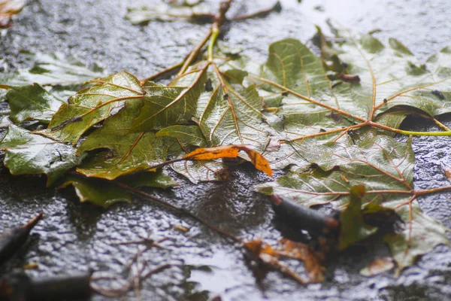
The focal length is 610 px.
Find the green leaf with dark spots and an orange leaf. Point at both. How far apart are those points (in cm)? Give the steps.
Green leaf with dark spots: pixel (93, 106), depth ≈ 34.9 cm
Orange leaf: pixel (231, 154), depth ≈ 32.4 cm
Gap across the image ≈ 8.4 cm
Depth gap = 34.9 - 32.4 = 2.5 cm
Straight-line distance = sqrt(gap across the image^2 + depth gap^2) = sqrt(8.4^2 + 2.5^2) = 8.8 cm
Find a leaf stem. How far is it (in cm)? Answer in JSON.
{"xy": [194, 53], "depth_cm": 44.1}
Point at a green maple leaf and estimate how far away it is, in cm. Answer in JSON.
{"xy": [113, 190], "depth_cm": 32.1}
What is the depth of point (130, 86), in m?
0.35
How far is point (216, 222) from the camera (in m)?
0.31
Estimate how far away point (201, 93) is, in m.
0.38
